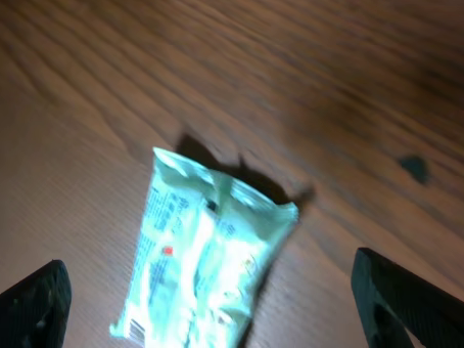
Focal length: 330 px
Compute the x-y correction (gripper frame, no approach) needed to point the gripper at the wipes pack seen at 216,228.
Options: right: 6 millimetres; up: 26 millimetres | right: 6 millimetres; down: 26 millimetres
right: 6 millimetres; down: 26 millimetres

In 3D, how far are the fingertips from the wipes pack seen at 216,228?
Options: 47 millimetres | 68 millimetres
68 millimetres

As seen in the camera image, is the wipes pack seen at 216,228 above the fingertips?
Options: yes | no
yes

